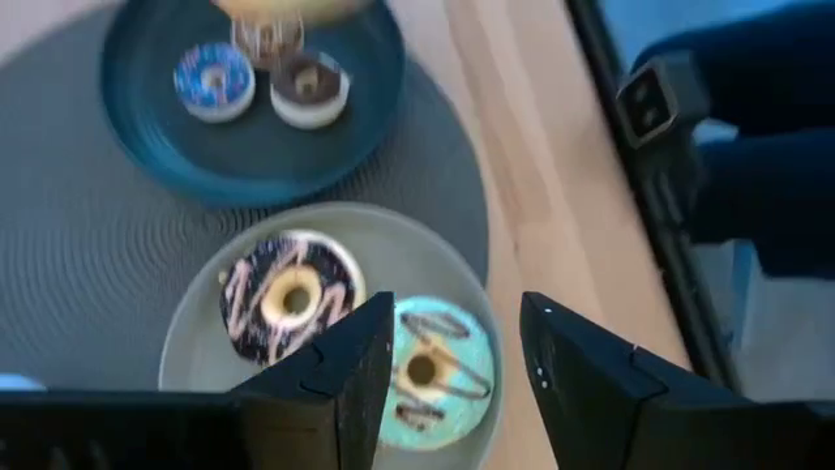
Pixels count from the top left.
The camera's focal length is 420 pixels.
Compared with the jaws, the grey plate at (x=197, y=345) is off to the left.
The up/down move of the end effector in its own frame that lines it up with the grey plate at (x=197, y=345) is 8 cm down.
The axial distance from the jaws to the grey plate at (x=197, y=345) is 10 cm.
